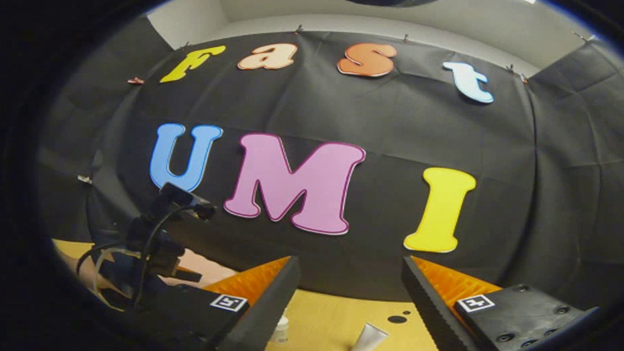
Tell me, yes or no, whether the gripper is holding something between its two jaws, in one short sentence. No, the jaws are open and nothing is held between them.
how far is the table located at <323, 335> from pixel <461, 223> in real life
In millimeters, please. 532 mm
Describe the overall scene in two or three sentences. A wide-angle view shows a black cloth backdrop with large colourful letters spelling "Fast UMI". In front of it is a light wooden table with a few small items on it, including a white tube. Two dark gripper jaws with orange inner parts and square black-and-white markers reach in from the bottom of the view.
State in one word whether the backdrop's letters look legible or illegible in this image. Legible
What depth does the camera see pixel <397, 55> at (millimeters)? 574 mm
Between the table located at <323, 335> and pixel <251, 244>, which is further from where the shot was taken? Pixel <251, 244>
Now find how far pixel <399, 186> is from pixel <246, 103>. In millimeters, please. 579 mm
